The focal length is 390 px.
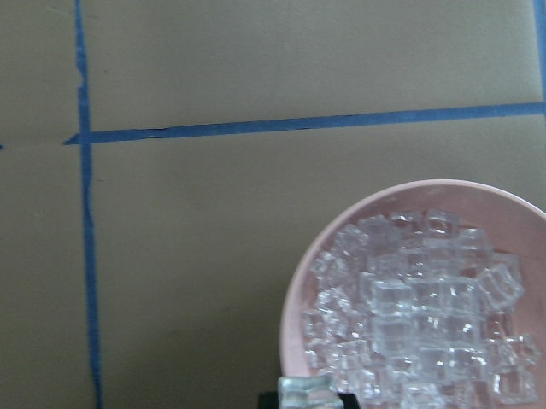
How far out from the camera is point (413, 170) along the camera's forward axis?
346 millimetres

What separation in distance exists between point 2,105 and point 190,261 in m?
0.223

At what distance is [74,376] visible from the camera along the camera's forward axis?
13.67 inches

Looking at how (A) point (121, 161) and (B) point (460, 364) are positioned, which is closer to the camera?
(B) point (460, 364)

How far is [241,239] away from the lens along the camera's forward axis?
1.142ft

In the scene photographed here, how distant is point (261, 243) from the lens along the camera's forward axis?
34.7 cm

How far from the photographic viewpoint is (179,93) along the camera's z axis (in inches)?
13.94

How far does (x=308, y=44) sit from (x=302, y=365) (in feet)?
0.880

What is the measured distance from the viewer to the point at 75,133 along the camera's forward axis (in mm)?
355

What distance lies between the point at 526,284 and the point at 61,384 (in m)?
0.392

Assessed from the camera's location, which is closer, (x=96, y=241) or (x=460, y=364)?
(x=460, y=364)

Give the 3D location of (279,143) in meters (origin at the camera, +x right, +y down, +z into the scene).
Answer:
(0.006, -0.055, 0.350)

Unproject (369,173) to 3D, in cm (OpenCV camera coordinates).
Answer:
(8.5, -2.7, 34.7)

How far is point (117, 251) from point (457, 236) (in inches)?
11.13

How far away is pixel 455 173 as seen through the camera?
0.345 meters

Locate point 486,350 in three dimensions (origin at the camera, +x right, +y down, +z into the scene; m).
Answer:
(0.160, 0.109, 0.294)

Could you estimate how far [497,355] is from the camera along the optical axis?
0.965 feet

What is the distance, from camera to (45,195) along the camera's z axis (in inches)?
13.91

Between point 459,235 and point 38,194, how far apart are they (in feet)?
1.172

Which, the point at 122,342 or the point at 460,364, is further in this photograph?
the point at 122,342

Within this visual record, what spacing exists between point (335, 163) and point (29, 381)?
0.332 metres
